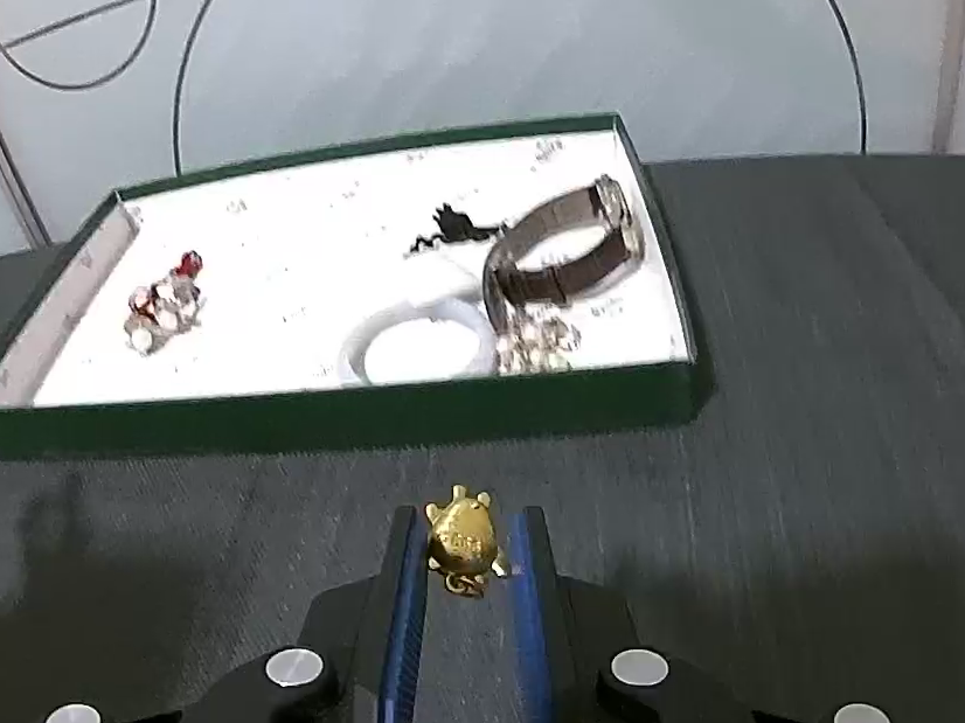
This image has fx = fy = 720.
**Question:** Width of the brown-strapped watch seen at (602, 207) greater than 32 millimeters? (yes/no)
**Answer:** yes

